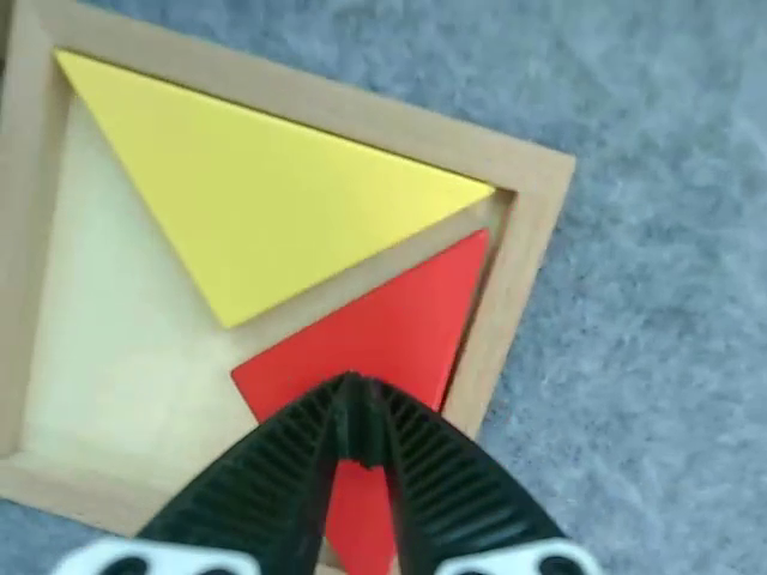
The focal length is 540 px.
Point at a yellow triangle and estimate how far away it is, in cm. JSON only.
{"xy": [267, 204], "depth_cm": 11.5}
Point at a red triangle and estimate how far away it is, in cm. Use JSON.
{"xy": [398, 334], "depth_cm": 12.1}
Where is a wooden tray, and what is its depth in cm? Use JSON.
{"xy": [121, 401], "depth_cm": 13.6}
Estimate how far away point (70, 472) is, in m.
0.139
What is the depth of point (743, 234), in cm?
11.9
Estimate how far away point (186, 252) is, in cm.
11.8
